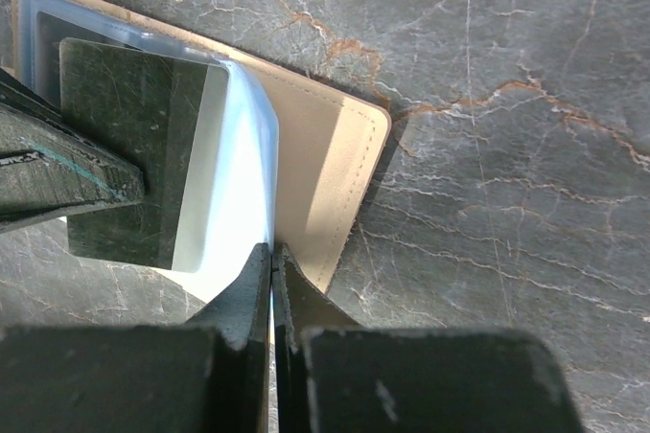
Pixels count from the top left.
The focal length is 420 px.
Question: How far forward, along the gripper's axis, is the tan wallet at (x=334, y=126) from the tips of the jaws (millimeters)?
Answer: 19 millimeters from the fingertips.

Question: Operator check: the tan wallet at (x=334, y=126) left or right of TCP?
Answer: It's right for the tan wallet at (x=334, y=126).

